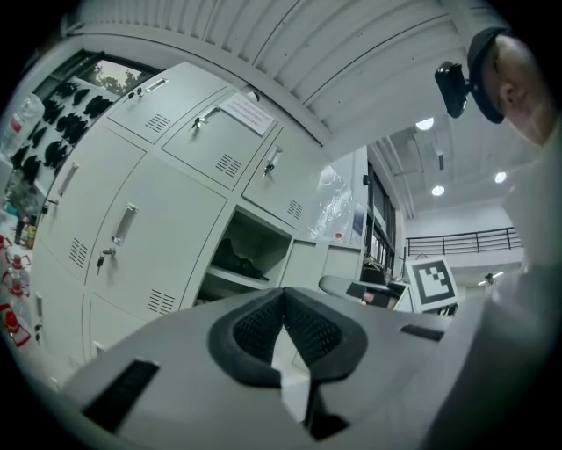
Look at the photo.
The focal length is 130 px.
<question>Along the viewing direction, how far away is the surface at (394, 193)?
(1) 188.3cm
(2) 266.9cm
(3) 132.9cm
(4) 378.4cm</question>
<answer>4</answer>
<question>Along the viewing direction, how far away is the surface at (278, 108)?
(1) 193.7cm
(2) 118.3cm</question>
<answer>2</answer>
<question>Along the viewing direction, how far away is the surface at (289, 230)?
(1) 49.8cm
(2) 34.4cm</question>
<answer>1</answer>
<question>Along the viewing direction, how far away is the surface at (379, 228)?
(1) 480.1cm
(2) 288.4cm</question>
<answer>2</answer>
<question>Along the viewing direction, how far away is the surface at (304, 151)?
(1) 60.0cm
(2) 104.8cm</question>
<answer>1</answer>
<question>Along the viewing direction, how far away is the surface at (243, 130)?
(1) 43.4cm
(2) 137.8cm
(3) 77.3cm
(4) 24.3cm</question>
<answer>1</answer>
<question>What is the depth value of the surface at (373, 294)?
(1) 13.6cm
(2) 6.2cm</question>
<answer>1</answer>
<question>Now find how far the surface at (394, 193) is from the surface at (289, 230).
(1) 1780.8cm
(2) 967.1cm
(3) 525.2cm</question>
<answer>3</answer>
